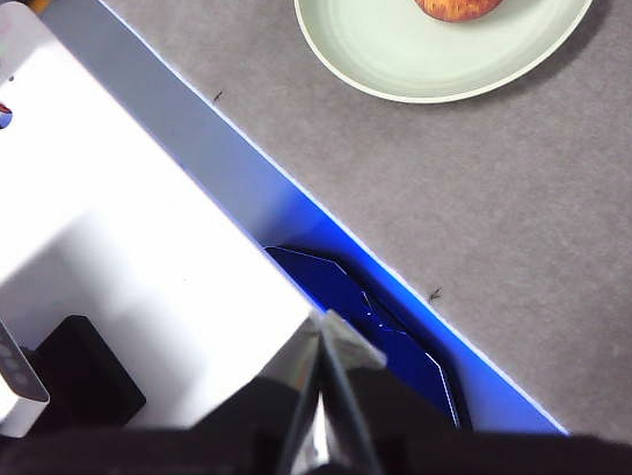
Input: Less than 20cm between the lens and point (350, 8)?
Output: no
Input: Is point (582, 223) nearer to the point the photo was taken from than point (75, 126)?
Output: yes
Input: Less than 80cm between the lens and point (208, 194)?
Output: yes
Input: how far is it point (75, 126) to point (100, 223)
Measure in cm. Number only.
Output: 8.9
